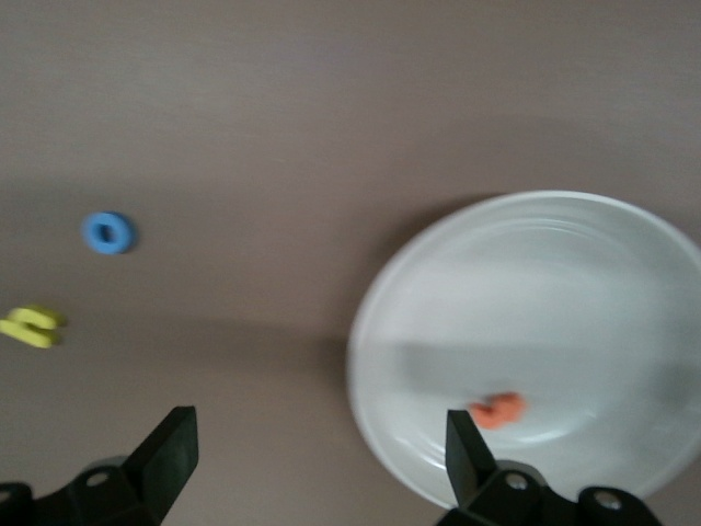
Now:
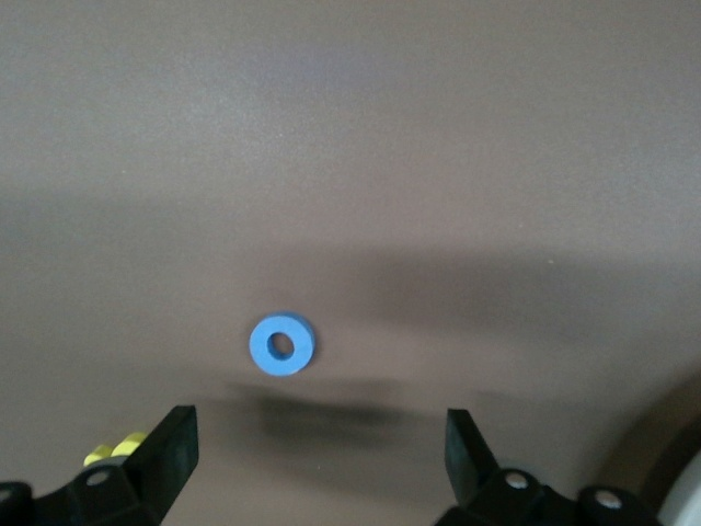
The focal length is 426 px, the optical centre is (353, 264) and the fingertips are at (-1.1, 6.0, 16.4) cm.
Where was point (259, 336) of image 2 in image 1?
[87, 226]
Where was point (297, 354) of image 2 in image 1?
[120, 239]
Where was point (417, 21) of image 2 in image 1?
out of view
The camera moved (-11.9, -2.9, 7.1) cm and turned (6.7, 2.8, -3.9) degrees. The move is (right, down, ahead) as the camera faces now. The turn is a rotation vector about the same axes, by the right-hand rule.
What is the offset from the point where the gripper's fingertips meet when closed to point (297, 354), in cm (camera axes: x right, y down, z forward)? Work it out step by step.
In image 1: (120, 239)
Lens distortion: small
With the camera's turn undone = (120, 239) rotated by (-6.7, -2.8, 3.9) degrees = (93, 272)
Shift in x = 93 − 297 = -204 px
Pixels from centre = 93 − 353 = -260 px
Depth = (focal length × move right − pixels from centre × move ahead) / shift = (426 × (-11.9) − (-260) × 7.1) / (-204) = (-5069.4 − (-1846)) / (-204) = -3223.4 / (-204) = 15.8 cm
Right of the camera = (x − centre x) × depth / focal length = (297 − 353) × 15.8 / 426 = -2.1 cm
Down from the camera = (y − centre y) × depth / focal length = (354 − 264) × 15.8 / 426 = 3.3 cm
Offset = (right, down, depth) − fingertips = (-2.1, 3.3, 15.8) − (-1.1, 6.0, 16.4) = (-1.0, -2.7, -0.6) cm
Between the fingers? no
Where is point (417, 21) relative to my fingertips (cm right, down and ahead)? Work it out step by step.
In image 1: out of view, so can't triangulate
Depth by eye ≈ 15.4 cm
Right of the camera = (x − centre x) × depth / focal length = (417 − 353) × 15.4 / 426 = 2.3 cm
Down from the camera = (y − centre y) × depth / focal length = (21 − 264) × 15.4 / 426 = -8.8 cm
Offset = (right, down, depth) − fingertips = (2.3, -8.8, 15.4) − (-1.1, 6.0, 16.4) = (3.4, -14.8, -1.0) cm
Between the fingers? no
